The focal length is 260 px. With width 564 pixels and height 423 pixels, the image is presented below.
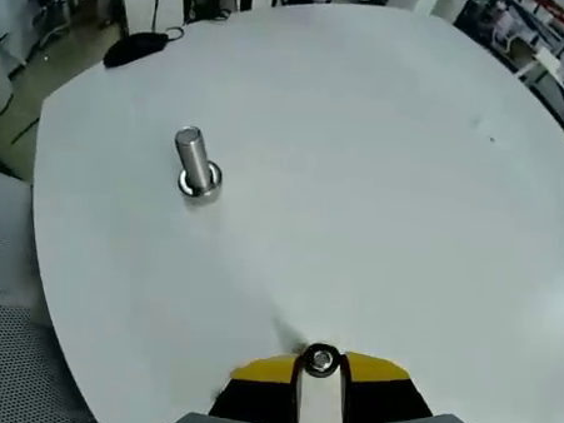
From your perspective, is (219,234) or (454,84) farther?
(454,84)

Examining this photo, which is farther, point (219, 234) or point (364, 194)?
point (364, 194)

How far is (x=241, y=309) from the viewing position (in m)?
0.178

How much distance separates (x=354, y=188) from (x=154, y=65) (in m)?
0.332

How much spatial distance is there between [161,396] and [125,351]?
4.3 centimetres

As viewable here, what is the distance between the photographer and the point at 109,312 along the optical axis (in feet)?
0.542

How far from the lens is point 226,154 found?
240 millimetres

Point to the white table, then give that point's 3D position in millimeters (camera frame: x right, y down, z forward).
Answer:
[415, 188], at (133, -26, 242)

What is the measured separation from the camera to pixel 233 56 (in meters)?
0.326

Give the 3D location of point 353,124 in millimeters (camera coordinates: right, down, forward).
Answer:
(76, -98, 275)

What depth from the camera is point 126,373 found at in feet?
0.477

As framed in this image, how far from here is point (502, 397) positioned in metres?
0.142

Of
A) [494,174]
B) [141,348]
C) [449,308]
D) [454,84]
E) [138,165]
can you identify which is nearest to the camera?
[141,348]

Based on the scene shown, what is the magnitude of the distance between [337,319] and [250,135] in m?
0.185

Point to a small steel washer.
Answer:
[320, 349]

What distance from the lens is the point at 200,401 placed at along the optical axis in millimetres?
144

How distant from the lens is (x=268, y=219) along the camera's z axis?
0.212m

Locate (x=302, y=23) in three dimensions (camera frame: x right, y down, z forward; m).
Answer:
(0.026, -0.358, 0.408)

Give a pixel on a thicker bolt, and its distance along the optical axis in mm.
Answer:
[190,163], 179 mm

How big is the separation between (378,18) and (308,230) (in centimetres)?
60.1
